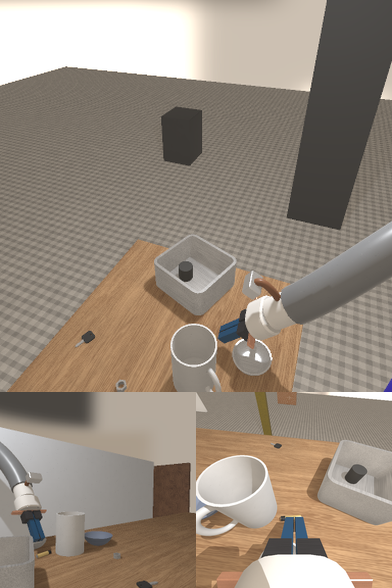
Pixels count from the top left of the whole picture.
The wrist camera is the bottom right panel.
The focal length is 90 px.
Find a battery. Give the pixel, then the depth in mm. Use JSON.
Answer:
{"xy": [283, 517], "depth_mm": 197}

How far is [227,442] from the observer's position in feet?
1.161

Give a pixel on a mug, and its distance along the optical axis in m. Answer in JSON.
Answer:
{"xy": [235, 488], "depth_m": 0.180}

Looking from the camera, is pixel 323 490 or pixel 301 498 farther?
pixel 301 498

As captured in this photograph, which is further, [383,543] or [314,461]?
[314,461]

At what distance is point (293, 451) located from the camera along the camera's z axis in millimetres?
342

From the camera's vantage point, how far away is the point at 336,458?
20.3 cm

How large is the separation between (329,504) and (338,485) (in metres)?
0.073

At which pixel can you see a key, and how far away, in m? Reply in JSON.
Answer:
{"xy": [277, 445], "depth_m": 0.351}

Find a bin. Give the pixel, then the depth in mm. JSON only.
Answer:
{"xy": [369, 483], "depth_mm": 268}

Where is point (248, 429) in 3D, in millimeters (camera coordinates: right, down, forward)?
(-821, -1077, 1646)

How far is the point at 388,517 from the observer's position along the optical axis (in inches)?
6.63

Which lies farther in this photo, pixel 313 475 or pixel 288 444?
pixel 288 444

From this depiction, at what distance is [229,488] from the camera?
0.168m

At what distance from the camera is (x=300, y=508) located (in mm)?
220

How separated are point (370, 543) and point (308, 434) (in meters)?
1.820

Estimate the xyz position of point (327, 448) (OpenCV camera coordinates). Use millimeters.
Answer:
(132, -160, 359)

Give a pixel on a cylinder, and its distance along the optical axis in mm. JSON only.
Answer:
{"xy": [355, 474], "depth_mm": 236}

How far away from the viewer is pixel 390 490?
0.216m

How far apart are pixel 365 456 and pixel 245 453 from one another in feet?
1.236

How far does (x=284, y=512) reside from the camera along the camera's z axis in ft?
0.701

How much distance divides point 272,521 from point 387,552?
0.236m
